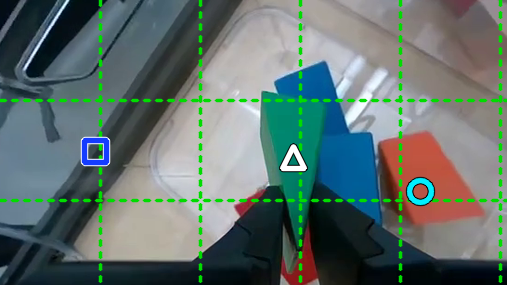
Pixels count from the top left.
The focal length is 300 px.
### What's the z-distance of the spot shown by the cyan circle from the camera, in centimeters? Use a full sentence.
The spot shown by the cyan circle sits 13.8 cm from the camera.

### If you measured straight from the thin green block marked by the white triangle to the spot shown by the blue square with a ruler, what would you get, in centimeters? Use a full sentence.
Going straight from the thin green block marked by the white triangle to the spot shown by the blue square covers 15.9 cm.

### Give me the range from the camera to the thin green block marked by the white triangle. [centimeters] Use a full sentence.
From the lens, the thin green block marked by the white triangle is about 9.9 cm away.

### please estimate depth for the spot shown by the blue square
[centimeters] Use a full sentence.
The distance between the lens and the spot shown by the blue square is 20.5 cm.

